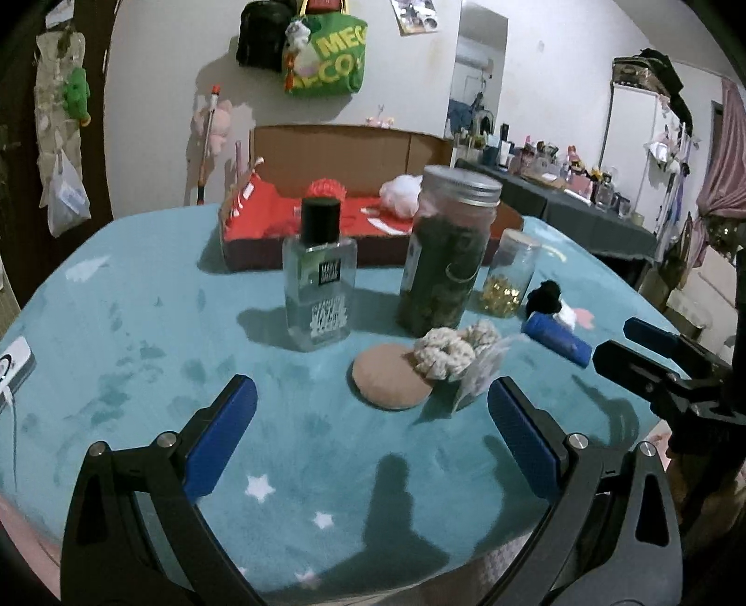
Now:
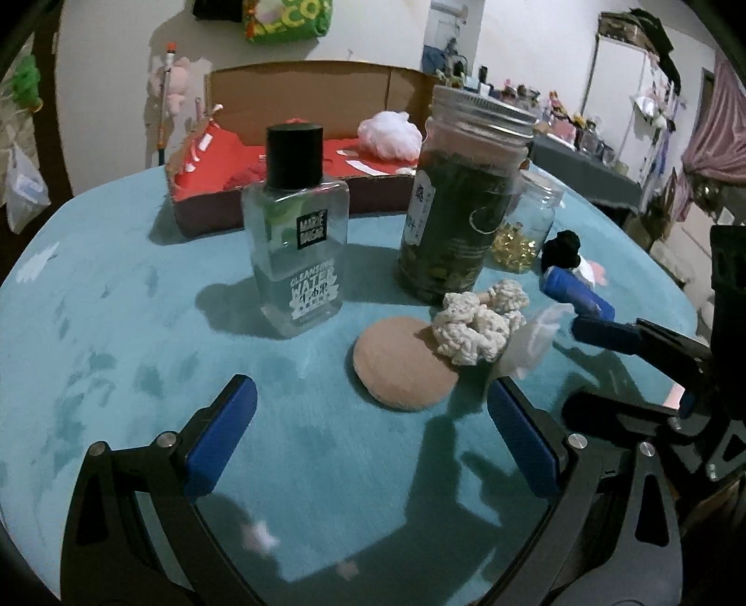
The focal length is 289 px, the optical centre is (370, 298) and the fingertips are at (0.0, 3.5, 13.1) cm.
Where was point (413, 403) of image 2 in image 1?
[393, 404]
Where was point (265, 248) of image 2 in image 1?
[296, 284]
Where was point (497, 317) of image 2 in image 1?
[466, 345]
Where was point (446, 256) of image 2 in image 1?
[431, 299]
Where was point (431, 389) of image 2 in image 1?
[409, 396]
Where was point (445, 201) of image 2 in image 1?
[429, 257]
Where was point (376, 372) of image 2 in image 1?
[368, 380]
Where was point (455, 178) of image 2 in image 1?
[437, 239]
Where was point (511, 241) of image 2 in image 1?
[497, 290]
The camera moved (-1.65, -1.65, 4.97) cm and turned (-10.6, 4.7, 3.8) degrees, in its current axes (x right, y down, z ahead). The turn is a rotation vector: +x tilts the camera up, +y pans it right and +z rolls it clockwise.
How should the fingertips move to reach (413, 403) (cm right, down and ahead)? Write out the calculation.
In image 1: (393, 404)
Lens distortion: small
With the camera's turn undone = (393, 404) rotated by (10.6, -4.7, -3.8) degrees = (374, 345)
Shift in y = 345 - 403 = -58 px
Pixels from centre = 345 - 298 = 47 px
Depth = (focal length * move down - pixels from centre * move ahead) / shift = (289 * (-1.65) - 47 * 4.97) / (-58) = (-476.85 - 233.59) / (-58) = -710.44 / (-58) = 12.2 cm
Right of the camera: about 1.9 cm
Down from the camera: about 4.8 cm
From the fingertips = (right, down, depth) - fingertips = (1.9, 4.8, 12.2) - (0.0, 3.5, 13.1) = (1.9, 1.3, -0.9) cm
If I closed now, would that point be between the fingertips? maybe
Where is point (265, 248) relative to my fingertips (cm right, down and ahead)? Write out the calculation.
In image 1: (296, 284)
Lens distortion: too large to triangulate
Depth by eye: about 11.5 cm
Right of the camera: about -4.4 cm
Down from the camera: about -2.1 cm
From the fingertips = (right, down, depth) - fingertips = (-4.4, -2.1, 11.5) - (0.0, 3.5, 13.1) = (-4.4, -5.6, -1.6) cm
If I closed now, would that point be between the fingertips? no
